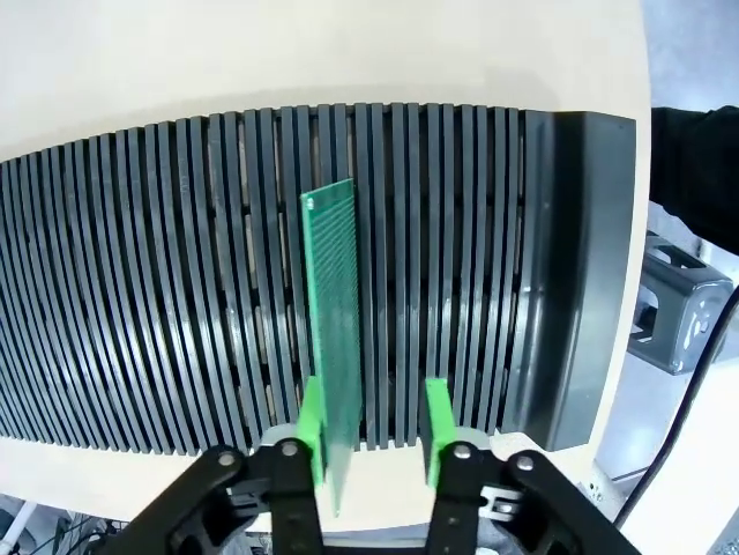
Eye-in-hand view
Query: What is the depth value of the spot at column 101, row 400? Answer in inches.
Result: 7.8 inches
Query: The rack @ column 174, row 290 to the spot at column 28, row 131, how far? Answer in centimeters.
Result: 13.6 centimeters
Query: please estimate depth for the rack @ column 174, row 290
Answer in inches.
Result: 7.2 inches
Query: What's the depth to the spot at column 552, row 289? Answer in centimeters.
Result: 19.0 centimeters
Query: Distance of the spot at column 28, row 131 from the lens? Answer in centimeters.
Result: 16.3 centimeters
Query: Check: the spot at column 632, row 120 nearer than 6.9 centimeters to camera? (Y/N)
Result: N
